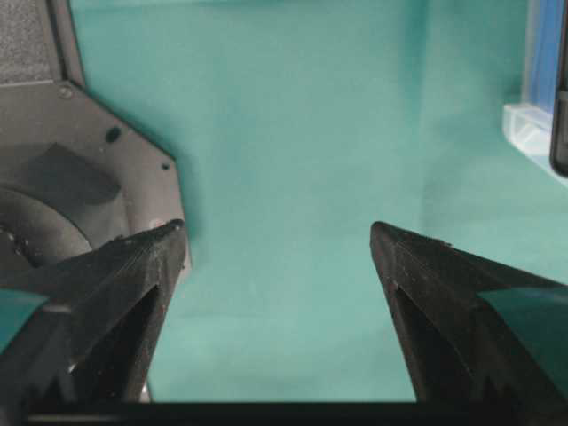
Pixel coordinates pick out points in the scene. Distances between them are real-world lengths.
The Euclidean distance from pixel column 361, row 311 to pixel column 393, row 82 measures 19.5 centimetres.
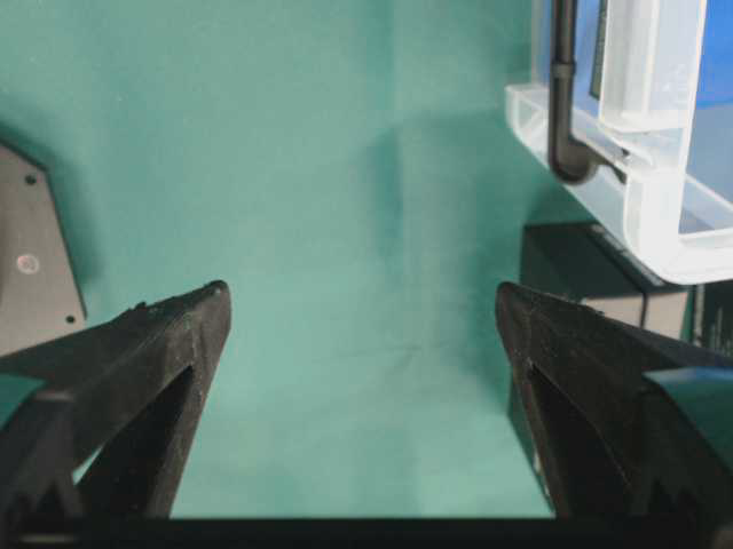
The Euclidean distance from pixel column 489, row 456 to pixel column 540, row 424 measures 38.4 centimetres.
